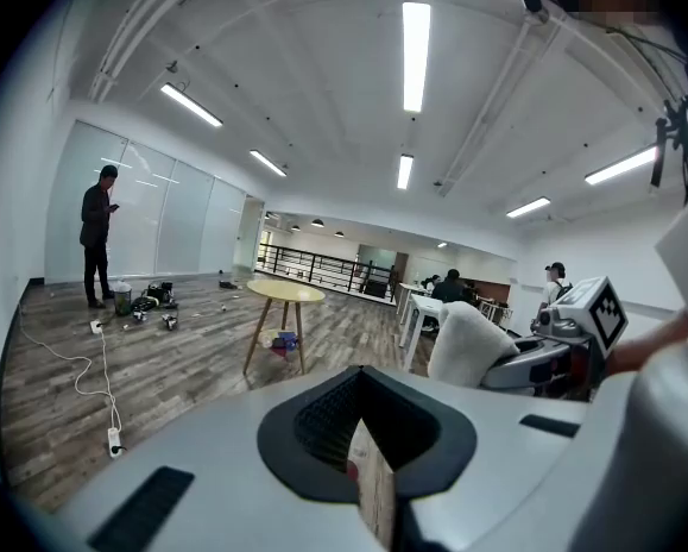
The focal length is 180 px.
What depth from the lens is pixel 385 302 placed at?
4869 mm

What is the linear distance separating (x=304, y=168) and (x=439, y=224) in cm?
431.1

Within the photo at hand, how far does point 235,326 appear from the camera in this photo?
6.291 ft

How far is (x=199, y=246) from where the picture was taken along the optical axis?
141.60 inches

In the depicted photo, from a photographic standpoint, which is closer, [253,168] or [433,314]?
[433,314]

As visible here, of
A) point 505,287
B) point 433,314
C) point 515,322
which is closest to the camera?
point 433,314

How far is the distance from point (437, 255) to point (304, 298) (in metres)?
5.221

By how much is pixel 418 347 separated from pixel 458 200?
13.894 ft

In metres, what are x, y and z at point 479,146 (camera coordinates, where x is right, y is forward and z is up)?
(2.300, 2.265, 2.292)

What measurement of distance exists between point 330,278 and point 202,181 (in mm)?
4166

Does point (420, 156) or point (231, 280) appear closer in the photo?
point (420, 156)

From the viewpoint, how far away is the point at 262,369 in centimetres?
133.6

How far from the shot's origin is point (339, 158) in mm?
4269

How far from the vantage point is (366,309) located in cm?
391.9

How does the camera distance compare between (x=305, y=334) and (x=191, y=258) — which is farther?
(x=191, y=258)

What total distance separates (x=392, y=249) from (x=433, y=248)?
1.298m

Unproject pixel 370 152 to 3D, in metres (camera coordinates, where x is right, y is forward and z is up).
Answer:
(0.565, 3.707, 2.862)

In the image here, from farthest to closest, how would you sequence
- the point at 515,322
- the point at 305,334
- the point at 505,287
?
1. the point at 505,287
2. the point at 515,322
3. the point at 305,334

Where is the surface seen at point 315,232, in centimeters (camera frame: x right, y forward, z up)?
(-96.0, 595.1, 145.5)

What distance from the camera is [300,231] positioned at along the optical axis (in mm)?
6057

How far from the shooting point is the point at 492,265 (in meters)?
4.907

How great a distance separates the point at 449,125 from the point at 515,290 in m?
4.799

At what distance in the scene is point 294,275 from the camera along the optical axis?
5.591 metres
